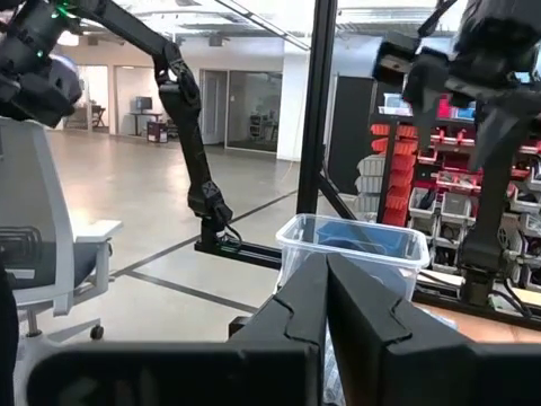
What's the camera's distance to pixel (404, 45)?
0.32 m

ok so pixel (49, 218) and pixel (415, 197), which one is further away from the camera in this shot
pixel (415, 197)

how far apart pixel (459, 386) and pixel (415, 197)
2.53 m

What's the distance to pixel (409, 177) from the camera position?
2.50 m

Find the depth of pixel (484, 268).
0.67 m

